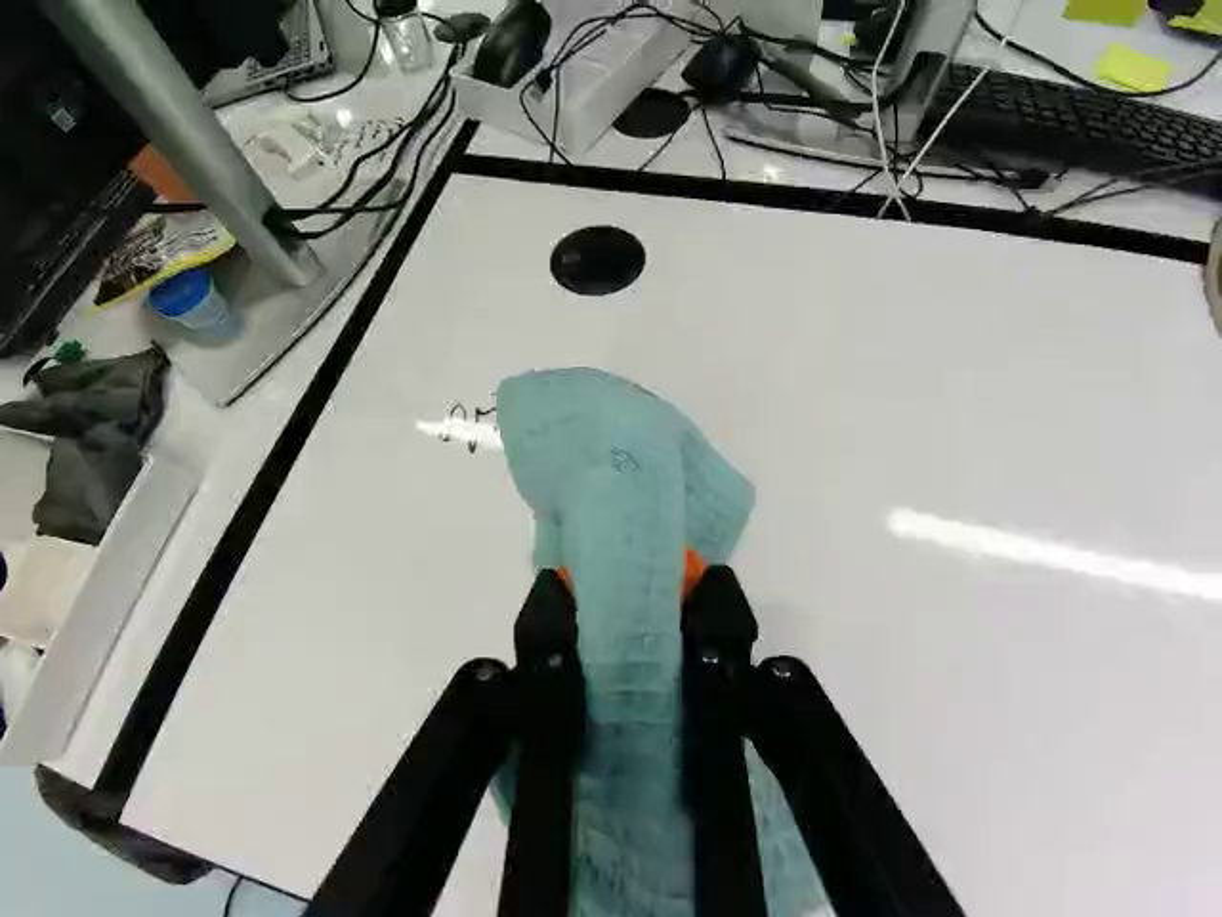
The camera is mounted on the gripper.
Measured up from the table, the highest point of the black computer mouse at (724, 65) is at 0.046 m.
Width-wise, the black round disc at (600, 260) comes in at 0.089 m.
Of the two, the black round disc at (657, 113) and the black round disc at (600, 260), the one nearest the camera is the black round disc at (600, 260).
